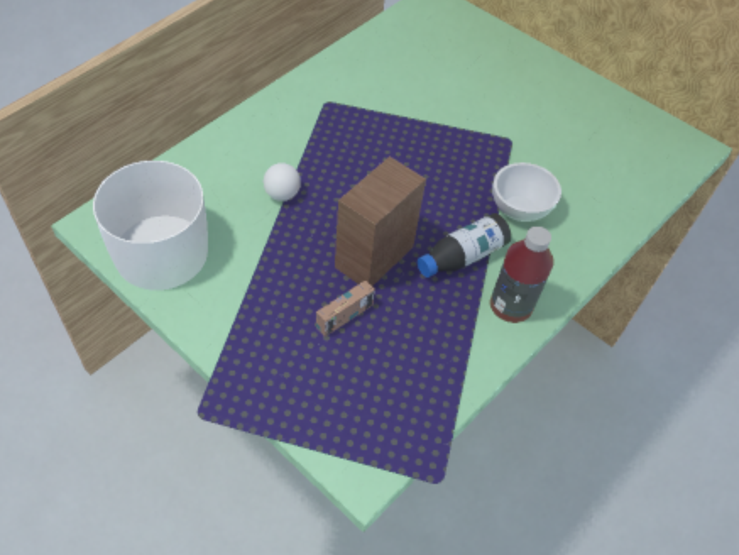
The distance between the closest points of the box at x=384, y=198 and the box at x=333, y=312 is 1.1 cm.
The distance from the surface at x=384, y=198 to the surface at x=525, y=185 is 30.7 cm.
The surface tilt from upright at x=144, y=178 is 1°.
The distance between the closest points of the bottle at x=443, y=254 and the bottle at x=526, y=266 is 4.6 cm.
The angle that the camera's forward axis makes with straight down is 36°.
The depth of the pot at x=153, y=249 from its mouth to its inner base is 11.1 cm.
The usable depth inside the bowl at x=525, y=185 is 4.5 cm.
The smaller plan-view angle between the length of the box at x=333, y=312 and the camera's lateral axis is 40°.
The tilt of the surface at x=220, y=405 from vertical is 90°.
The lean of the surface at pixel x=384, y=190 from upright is 90°.
